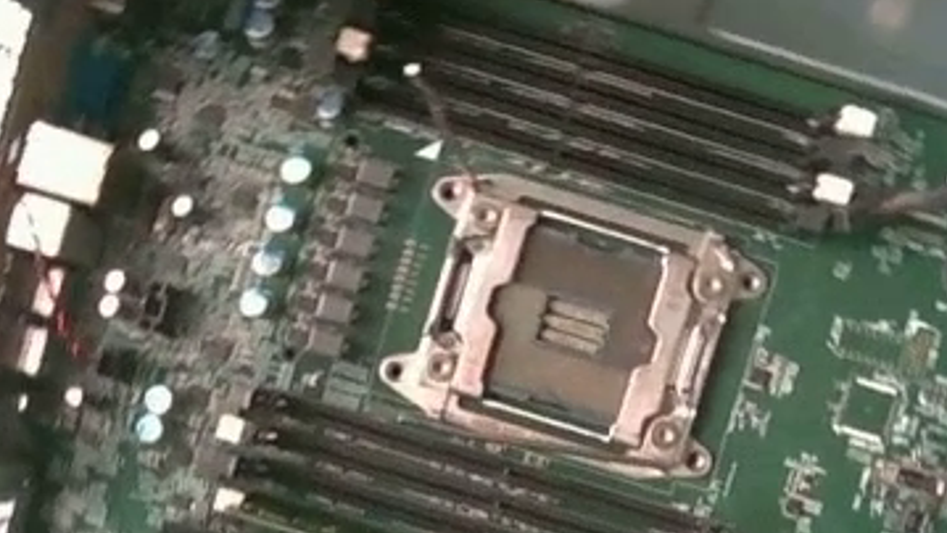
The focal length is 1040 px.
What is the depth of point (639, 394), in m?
0.310
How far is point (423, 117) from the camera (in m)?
0.312
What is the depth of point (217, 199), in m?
0.316
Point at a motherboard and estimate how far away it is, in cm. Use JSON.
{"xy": [491, 378], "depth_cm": 31.5}
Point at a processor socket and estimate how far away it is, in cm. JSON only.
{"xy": [579, 310], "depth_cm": 31.4}
